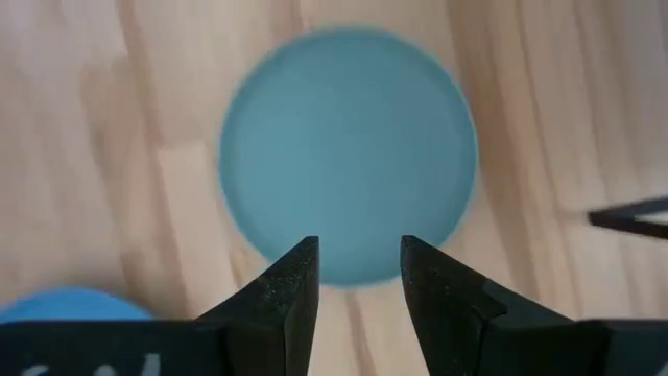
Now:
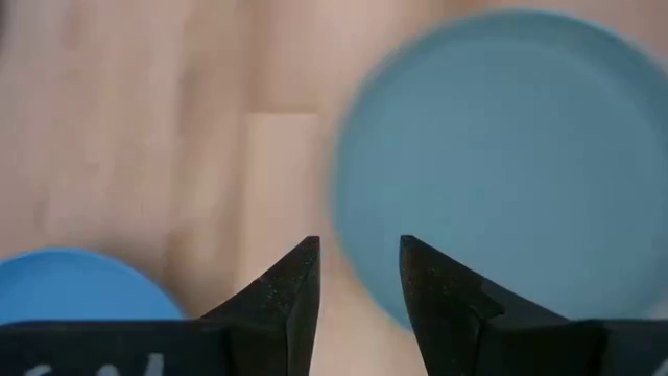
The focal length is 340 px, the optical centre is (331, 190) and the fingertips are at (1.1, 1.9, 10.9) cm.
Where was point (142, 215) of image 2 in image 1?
[95, 248]
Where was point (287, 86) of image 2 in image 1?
[177, 124]
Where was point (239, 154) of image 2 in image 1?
[156, 184]
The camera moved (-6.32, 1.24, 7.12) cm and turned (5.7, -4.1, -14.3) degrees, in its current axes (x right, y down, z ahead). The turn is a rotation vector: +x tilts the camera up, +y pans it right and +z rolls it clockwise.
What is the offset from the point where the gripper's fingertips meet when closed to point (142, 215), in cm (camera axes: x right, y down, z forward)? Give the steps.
Same point in image 1: (95, 248)
Lens distortion: small, but there's too little parallax to triangulate reliably
Estimated depth ~ 22.0 cm
Right of the camera = (x - centre x) * depth / focal length = (142 - 331) * 22.0 / 340 = -12.2 cm
Down from the camera = (y - centre y) * depth / focal length = (215 - 190) * 22.0 / 340 = 1.6 cm
Offset = (right, down, depth) - fingertips = (-12.2, 1.6, 22.0) - (1.1, 1.9, 10.9) = (-13.3, -0.3, 11.1) cm
Would the fingertips close on that exact spot? no
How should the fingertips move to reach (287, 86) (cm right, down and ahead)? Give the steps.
Same point in image 1: (177, 124)
Lens distortion: small
With the camera's turn undone = (177, 124) rotated by (-5.7, 4.1, 14.3) degrees = (224, 128)
Shift in x = 224 - 287 = -63 px
Pixels from centre = 224 - 331 = -107 px
Depth = (focal length * move right - pixels from centre * move ahead) / shift = (340 * (-6.32) - (-107) * 7.12) / (-63) = (-2148.8 - (-761.84)) / (-63) = -1386.96 / (-63) = 22.0 cm
Right of the camera = (x - centre x) * depth / focal length = (287 - 331) * 22.0 / 340 = -2.8 cm
Down from the camera = (y - centre y) * depth / focal length = (86 - 190) * 22.0 / 340 = -6.7 cm
Offset = (right, down, depth) - fingertips = (-2.8, -6.7, 22.0) - (1.1, 1.9, 10.9) = (-3.9, -8.6, 11.1) cm
Would the fingertips close on that exact spot? no
